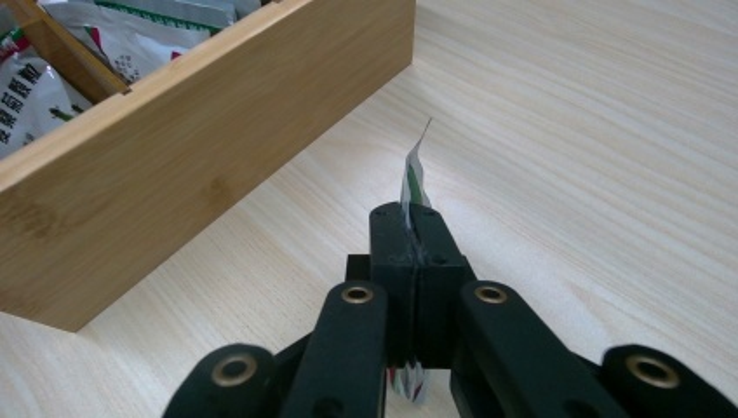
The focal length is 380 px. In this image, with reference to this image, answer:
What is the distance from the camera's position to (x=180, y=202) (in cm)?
16.3

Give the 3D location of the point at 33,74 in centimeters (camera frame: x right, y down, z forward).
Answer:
(-14.0, -5.7, 15.8)

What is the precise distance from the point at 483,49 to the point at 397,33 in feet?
0.226

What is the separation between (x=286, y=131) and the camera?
18.8 cm

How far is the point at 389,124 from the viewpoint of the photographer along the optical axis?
0.216 meters

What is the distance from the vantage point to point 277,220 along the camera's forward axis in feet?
0.612

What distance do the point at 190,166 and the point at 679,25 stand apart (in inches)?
12.48

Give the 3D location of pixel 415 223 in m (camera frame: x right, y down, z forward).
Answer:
(0.012, 0.004, 0.097)

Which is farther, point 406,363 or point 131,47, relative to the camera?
point 131,47

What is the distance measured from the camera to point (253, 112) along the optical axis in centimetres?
16.5

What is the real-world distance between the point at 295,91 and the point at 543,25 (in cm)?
18.9

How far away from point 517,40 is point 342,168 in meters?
0.153

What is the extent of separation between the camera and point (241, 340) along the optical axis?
158 mm

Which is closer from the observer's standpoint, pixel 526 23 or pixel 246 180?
pixel 246 180

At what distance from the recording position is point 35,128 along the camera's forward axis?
15.2 centimetres

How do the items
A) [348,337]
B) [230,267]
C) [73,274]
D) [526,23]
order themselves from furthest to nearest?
1. [526,23]
2. [230,267]
3. [73,274]
4. [348,337]

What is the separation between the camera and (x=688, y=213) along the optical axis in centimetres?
18.0

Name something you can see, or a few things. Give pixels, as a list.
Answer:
- flat tea packet (415, 175)
